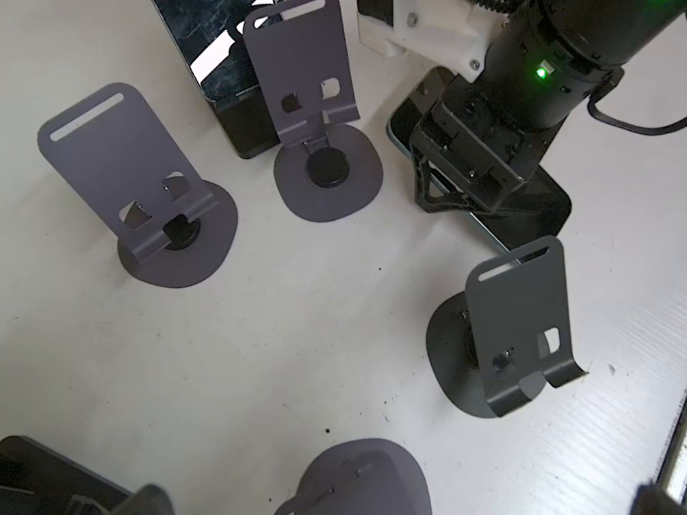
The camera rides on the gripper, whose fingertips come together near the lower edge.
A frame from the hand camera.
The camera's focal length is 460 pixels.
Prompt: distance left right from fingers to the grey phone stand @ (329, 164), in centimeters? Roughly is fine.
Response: Left by 6 centimeters.

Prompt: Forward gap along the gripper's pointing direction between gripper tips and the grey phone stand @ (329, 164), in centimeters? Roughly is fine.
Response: 29 centimeters.

